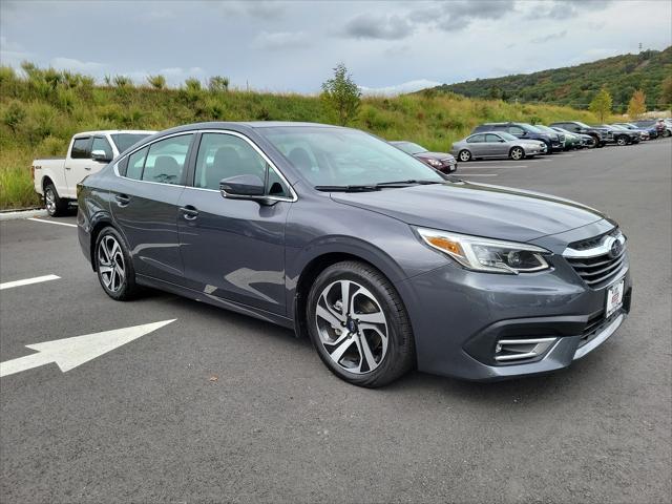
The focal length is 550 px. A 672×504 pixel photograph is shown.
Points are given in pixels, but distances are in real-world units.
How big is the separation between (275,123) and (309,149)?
0.50 m

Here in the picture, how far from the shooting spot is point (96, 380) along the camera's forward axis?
3.50 metres

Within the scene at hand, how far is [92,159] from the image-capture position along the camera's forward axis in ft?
33.3

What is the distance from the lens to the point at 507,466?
8.07ft

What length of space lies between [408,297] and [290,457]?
994mm

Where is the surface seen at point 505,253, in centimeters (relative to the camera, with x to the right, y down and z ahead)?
(86, 1, 277)

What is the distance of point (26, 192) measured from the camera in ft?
42.7

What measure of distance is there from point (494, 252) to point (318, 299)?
1112mm

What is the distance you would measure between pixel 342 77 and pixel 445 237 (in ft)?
79.4

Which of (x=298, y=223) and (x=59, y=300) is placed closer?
(x=298, y=223)

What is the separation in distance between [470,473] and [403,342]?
2.52 ft

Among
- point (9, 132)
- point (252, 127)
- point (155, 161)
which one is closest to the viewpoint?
point (252, 127)

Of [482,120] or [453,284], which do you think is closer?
[453,284]

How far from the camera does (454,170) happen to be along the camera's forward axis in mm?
19422

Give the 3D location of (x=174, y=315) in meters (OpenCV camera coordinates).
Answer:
(-1.39, 0.55, 4.73)

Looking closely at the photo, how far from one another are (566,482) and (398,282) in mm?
1197

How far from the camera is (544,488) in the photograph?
231cm

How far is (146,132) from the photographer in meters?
10.7

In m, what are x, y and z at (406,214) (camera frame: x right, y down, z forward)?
(0.39, -0.21, 3.04)

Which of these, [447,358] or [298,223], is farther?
[298,223]

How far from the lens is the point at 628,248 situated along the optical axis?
263 inches

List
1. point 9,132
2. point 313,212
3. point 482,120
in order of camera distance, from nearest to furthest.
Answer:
point 313,212 < point 9,132 < point 482,120

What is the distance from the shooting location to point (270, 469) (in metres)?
2.49
